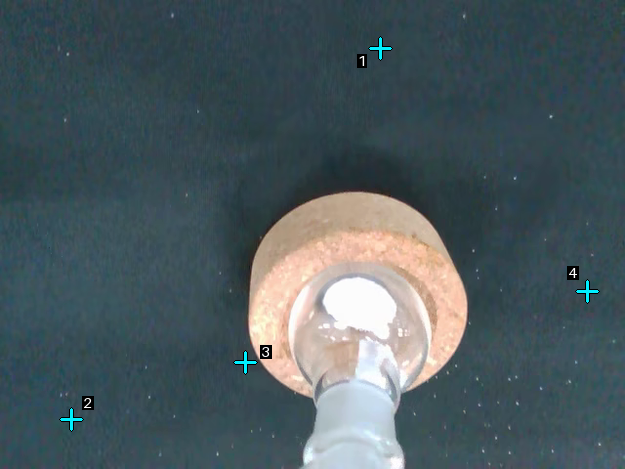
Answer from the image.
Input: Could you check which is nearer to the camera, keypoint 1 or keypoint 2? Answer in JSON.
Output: {"estimate": "keypoint 1"}
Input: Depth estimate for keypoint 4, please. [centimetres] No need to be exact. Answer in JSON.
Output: {"estimate_cm": 29}
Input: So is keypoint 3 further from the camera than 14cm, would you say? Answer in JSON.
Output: {"estimate": true}
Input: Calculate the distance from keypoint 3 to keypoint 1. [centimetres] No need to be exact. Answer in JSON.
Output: {"estimate_cm": 17}
